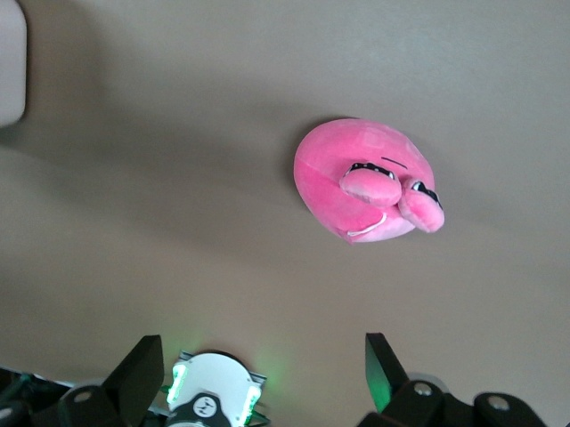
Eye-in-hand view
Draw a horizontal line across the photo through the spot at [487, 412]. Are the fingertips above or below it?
The fingertips appear above the spot at [487, 412] in the photo.
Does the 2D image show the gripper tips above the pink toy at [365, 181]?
No.
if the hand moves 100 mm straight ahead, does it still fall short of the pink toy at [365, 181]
Yes.
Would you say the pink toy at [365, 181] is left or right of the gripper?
Right, judging by the image.
